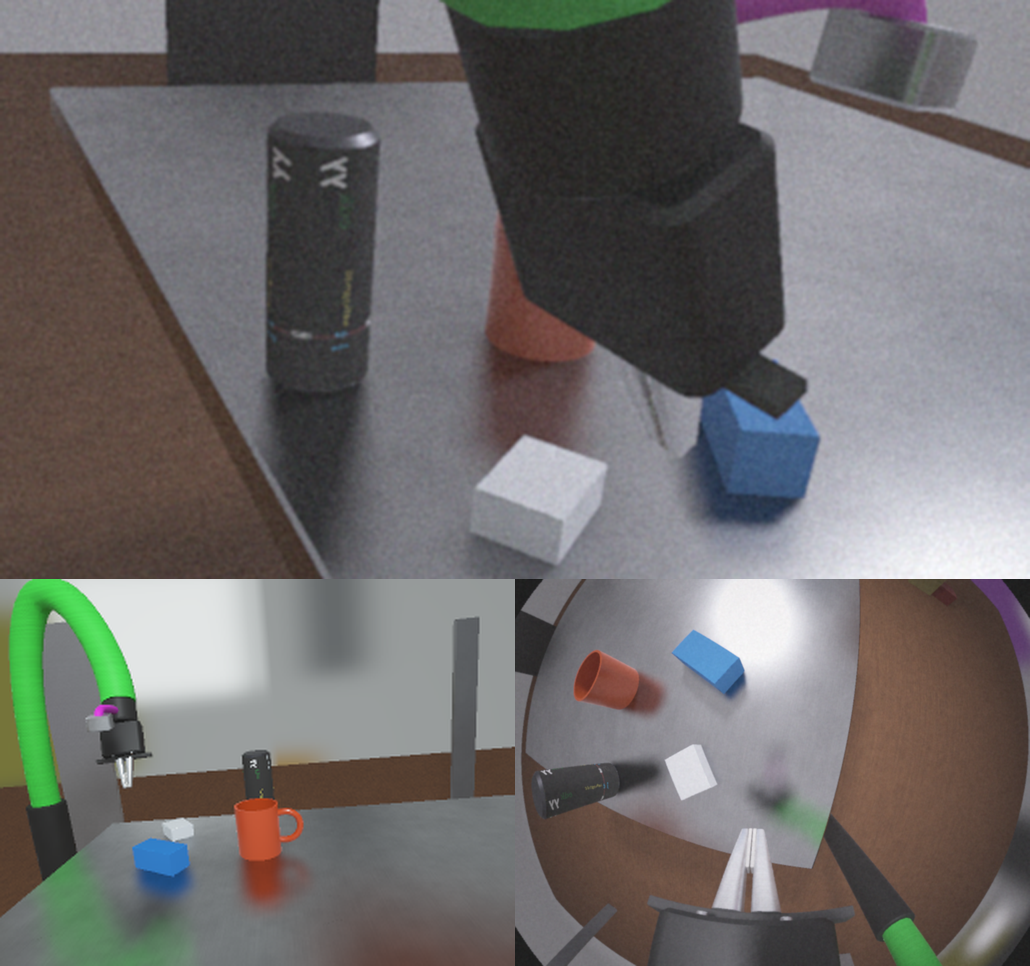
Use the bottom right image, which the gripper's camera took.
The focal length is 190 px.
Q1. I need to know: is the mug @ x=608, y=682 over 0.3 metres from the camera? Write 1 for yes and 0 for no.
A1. 0

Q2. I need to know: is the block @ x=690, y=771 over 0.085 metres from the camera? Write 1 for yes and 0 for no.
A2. 1

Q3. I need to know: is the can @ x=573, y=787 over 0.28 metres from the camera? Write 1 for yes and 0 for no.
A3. 0

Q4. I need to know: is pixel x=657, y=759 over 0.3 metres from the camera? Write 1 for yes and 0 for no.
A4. 0

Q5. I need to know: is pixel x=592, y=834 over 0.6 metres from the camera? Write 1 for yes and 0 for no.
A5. 1

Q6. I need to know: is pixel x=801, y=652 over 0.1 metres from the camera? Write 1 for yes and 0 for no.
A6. 1

